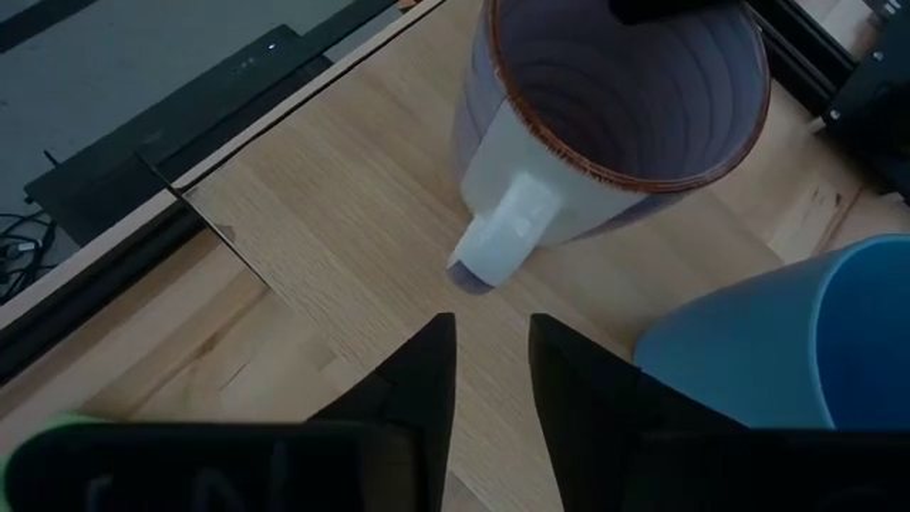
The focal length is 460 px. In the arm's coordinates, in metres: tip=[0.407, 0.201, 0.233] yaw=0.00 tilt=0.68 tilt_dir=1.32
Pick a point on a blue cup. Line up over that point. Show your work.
Blue cup: at (785, 349)
Spot straight below the gripper: (440, 370)
Gap right in the image ≈ 0.079 m
Gap up in the image ≈ -0.001 m
Image right, in the arm's axes = (cos(yaw), sin(yaw)) = (cos(0.00), sin(0.00)) = (1.000, 0.000)
Image up, in the arm's axes = (-sin(yaw), cos(yaw)) = (0.000, 1.000)
Move = gap right · image right + gap up · image up = 0.079 · (1.000, 0.000) + (-0.001) · (0.000, 1.000) = (0.079, -0.001) m
Goal = tip + move = (0.407, 0.201) + (0.079, -0.001) = (0.486, 0.200) m
Length of the move = √(0.079² + (-0.001)²) = 0.079 m
Lined up before moving (within 0.02 m)? 0.079 ≥ 0.02, so no
